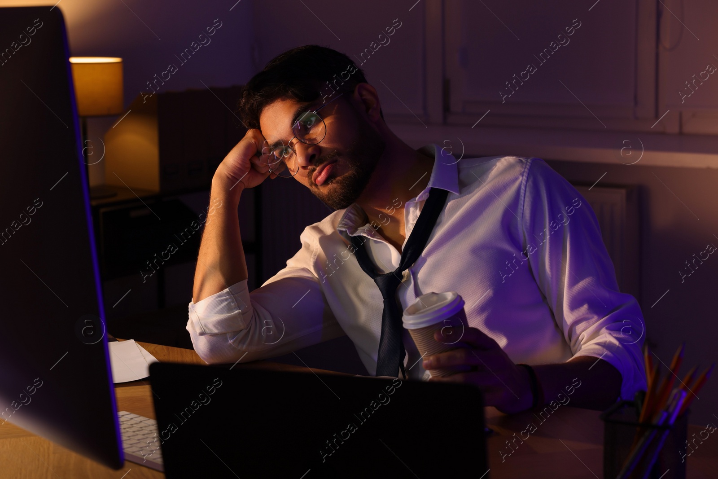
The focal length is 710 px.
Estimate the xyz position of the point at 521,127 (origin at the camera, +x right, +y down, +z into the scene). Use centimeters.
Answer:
(71, -49, 311)

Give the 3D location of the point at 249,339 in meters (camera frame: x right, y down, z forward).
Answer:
(-0.23, 0.21, 1.48)

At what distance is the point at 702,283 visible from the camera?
2.64 metres

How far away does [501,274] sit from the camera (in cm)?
146

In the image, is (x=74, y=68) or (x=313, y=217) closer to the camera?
(x=74, y=68)

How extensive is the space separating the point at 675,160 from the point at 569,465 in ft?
6.27

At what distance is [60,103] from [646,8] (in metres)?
2.62

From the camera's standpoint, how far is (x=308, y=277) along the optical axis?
1.65 meters

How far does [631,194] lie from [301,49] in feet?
5.26

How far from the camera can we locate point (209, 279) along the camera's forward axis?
1.57 m

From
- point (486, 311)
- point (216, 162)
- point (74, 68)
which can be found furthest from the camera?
point (216, 162)

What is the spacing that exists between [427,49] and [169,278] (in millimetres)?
1676

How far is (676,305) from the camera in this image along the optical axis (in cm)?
271

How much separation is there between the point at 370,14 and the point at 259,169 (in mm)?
1900

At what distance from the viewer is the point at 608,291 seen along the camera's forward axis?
1.37m

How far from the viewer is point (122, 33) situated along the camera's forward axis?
329 cm

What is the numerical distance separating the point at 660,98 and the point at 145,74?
7.49 feet

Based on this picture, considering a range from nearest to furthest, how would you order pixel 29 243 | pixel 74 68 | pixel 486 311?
pixel 29 243 → pixel 486 311 → pixel 74 68

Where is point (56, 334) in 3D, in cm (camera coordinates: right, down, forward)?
(-25, 8, 59)

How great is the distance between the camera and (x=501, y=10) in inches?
118

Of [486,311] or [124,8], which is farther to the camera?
[124,8]

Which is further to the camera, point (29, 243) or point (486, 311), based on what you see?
point (486, 311)

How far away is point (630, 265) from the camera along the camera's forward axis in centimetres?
274
